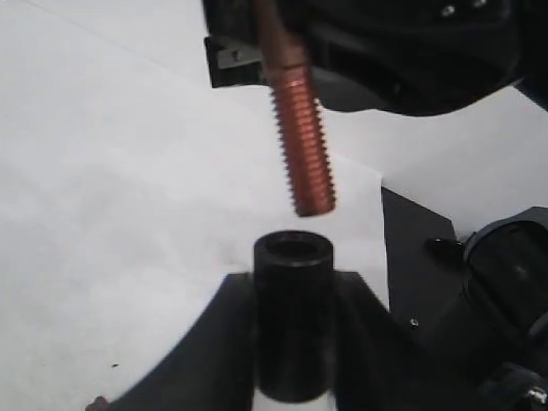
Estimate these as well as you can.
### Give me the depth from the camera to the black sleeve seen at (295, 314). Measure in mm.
104

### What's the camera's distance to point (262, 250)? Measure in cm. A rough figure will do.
11

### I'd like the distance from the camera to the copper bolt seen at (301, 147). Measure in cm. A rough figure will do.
11

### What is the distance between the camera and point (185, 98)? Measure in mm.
675

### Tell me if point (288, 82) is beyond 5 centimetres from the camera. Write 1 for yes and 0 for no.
1

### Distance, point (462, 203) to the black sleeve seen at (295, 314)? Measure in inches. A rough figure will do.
25

